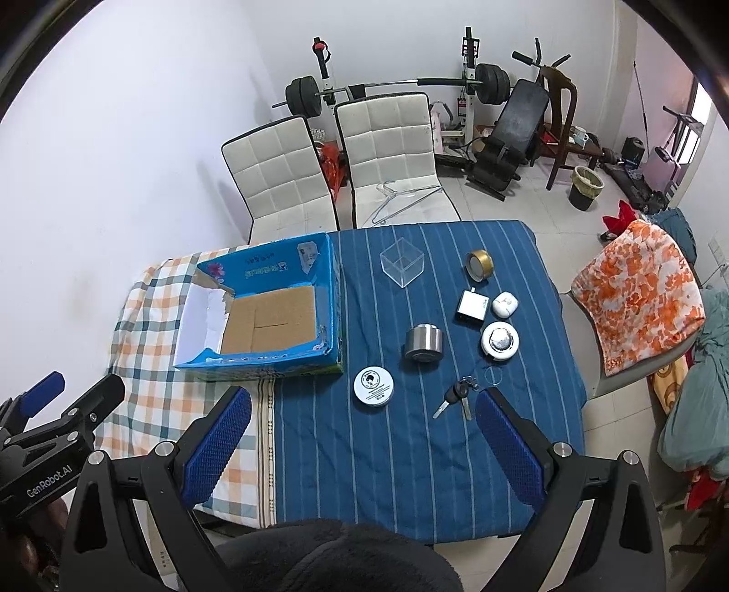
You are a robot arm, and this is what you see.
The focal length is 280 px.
[INFO] distance camera to the white round case at (500,342) (cm): 45.8
[INFO] depth reading for the gold tape roll at (480,264) (cm): 50.8
[INFO] the white charger at (472,306)–the gold tape roll at (480,264) distance (cm): 8.7
[INFO] measured depth of the open blue cardboard box at (255,367) (cm): 44.5
[INFO] the white round tin at (374,386) distance from viewpoint (cm): 45.2
[INFO] estimated depth of the white earbud case at (505,304) (cm): 49.2
[INFO] the bin at (586,187) distance from viewpoint (cm): 128.1
